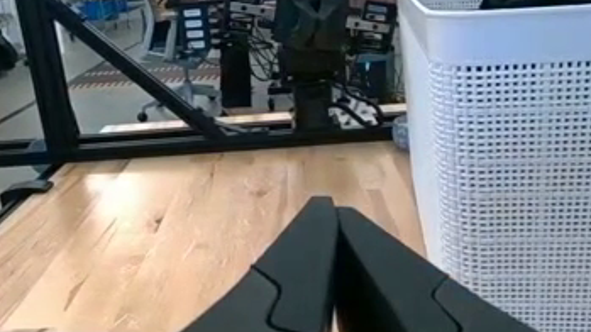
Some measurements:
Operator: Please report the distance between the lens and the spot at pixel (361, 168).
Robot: Around 66.4 centimeters.
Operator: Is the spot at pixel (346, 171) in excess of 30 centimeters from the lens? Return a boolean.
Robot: True
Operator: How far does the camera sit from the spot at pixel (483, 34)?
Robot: Somewhere near 24.7 centimeters.
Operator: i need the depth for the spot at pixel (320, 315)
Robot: The depth is 6.4 centimeters.
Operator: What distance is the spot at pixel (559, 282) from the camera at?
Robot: Depth: 29.8 centimeters.
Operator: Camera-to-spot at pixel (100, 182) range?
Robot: Estimated at 68.1 centimeters.
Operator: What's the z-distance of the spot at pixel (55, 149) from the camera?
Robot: The spot at pixel (55, 149) sits about 75.9 centimeters away.
